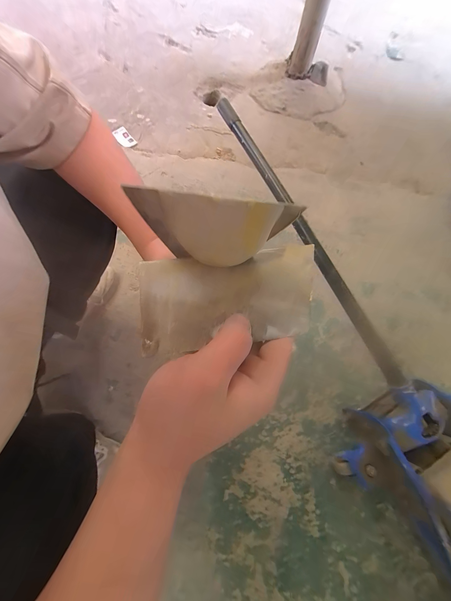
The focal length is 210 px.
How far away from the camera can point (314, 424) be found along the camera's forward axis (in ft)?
1.910

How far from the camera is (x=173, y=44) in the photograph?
140.8cm

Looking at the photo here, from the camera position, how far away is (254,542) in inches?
19.54

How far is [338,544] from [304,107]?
6.112 feet

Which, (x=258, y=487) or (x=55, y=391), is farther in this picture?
(x=55, y=391)

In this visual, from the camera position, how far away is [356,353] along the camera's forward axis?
64.9 centimetres

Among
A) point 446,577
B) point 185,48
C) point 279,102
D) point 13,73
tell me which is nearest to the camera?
point 13,73

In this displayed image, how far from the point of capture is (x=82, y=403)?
61.5 cm

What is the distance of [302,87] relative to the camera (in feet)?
4.067

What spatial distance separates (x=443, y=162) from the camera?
116.5 cm

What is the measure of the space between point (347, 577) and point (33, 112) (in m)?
1.000

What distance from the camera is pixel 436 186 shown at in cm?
111.0

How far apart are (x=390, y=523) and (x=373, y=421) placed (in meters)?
0.283

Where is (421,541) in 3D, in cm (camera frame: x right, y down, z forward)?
(45.0, 55.3, 48.5)

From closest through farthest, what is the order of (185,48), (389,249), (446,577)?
(446,577) → (389,249) → (185,48)

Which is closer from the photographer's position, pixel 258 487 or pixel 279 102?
pixel 258 487

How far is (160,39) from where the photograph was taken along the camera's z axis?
4.628 feet

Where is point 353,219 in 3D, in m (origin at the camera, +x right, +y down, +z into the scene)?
(0.529, -0.334, 0.873)

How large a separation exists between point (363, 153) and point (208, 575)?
170.6 centimetres

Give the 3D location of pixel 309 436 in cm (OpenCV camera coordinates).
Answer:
(22.8, 36.8, 57.1)

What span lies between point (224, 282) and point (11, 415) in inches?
9.21

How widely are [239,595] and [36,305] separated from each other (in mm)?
723

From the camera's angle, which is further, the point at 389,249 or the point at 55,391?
the point at 389,249
